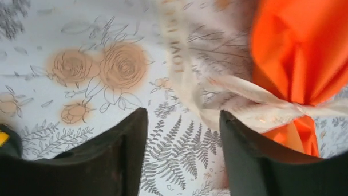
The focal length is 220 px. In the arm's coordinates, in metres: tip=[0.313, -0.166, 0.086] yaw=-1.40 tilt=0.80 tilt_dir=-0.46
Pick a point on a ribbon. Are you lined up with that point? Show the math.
Ribbon: pixel (261, 115)
Spot straight below the gripper: (142, 88)
Gap right in the picture ≈ 0.114 m
Gap up in the picture ≈ -0.035 m
Picture right, in the arm's axes = (cos(yaw), sin(yaw)) = (cos(-1.40), sin(-1.40)) = (0.170, -0.985)
Picture up, in the arm's axes = (-sin(yaw), cos(yaw)) = (0.985, 0.170)
Move = gap right × picture right + gap up × picture up = 0.114 × (0.170, -0.985) + (-0.035) × (0.985, 0.170) = (-0.015, -0.118) m
New position = tip + move = (0.313, -0.166) + (-0.015, -0.118) = (0.298, -0.284) m
Length of the move = √((-0.015)² + (-0.118)²) = 0.119 m
Lined up (within 0.02 m)? 0.119 ≥ 0.02, so no
